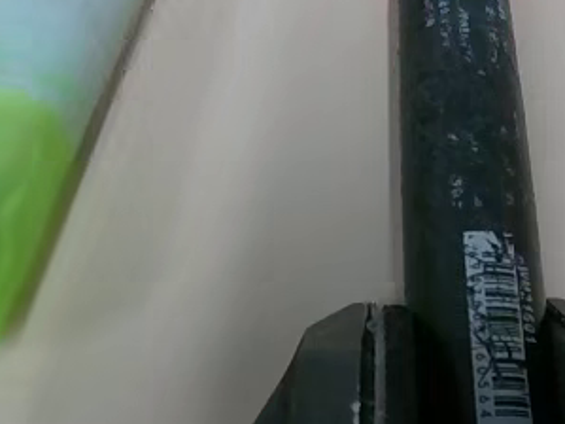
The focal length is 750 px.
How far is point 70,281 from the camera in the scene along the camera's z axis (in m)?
0.108

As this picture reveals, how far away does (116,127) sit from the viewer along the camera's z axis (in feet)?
0.404

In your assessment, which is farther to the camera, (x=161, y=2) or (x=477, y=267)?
(x=161, y=2)

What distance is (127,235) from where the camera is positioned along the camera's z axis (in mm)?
111

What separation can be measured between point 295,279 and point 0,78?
0.047m

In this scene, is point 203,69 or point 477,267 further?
point 203,69

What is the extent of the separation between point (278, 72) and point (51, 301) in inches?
2.05

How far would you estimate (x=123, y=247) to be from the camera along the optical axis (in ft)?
0.362

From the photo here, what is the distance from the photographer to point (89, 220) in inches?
4.45

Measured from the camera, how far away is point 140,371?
0.328 feet

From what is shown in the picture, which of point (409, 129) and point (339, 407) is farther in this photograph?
point (409, 129)

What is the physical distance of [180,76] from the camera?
12.9 centimetres

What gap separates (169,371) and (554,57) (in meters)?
0.081

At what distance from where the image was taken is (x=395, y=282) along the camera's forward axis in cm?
10.7

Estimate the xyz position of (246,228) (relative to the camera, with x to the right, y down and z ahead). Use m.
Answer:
(-0.005, 0.002, 0.112)

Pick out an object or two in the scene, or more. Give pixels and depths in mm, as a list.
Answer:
- red marker (465,159): 93 mm
- highlighter (0,176): 96 mm

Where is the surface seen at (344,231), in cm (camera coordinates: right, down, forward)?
(0.9, 0.3, 11.1)

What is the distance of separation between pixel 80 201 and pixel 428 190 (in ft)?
0.173
